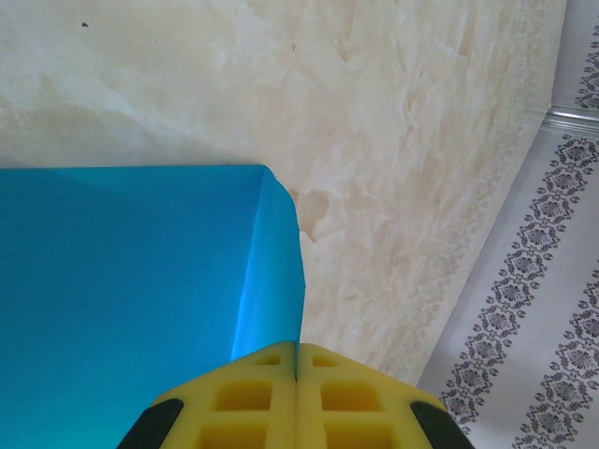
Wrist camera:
The surface at (484, 107) has a depth from the camera of 36.7 centimeters.
The estimated depth of the surface at (343, 343) from the camera is 30.3 centimeters.
The camera sees the surface at (452, 398) at a depth of 69.6 centimeters.
Along the camera's viewing axis, the surface at (524, 344) is 66.6 centimeters out.
The z-distance from the camera to the surface at (102, 377) is 12.8 centimeters.
Of the surface at (50, 223) and the surface at (559, 65), the camera is closer to the surface at (50, 223).
